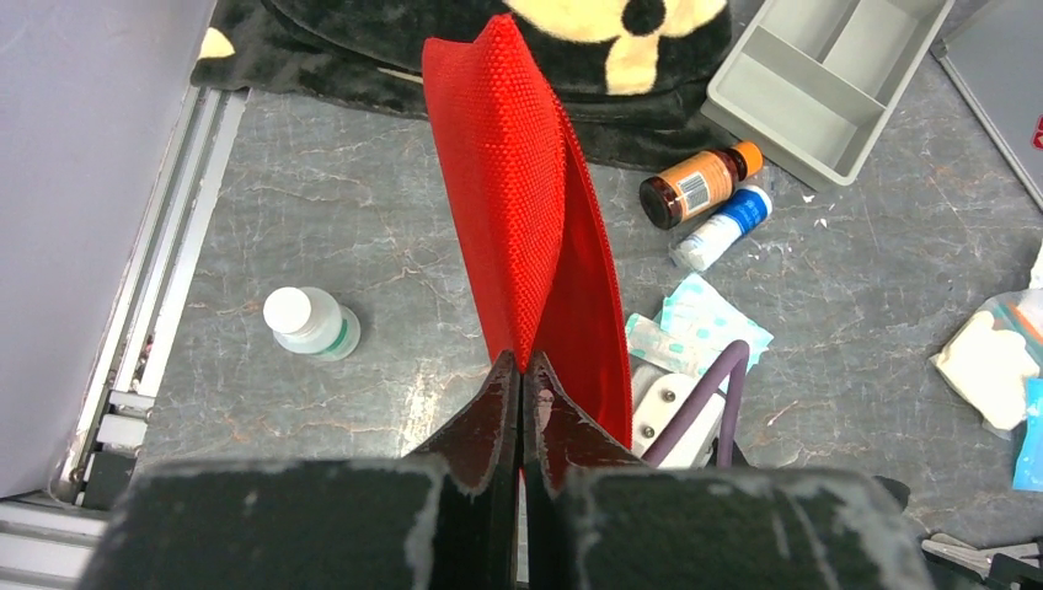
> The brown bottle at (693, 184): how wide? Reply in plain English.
It's about 0.04 m across.
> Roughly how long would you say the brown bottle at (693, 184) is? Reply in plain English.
Probably 0.10 m.
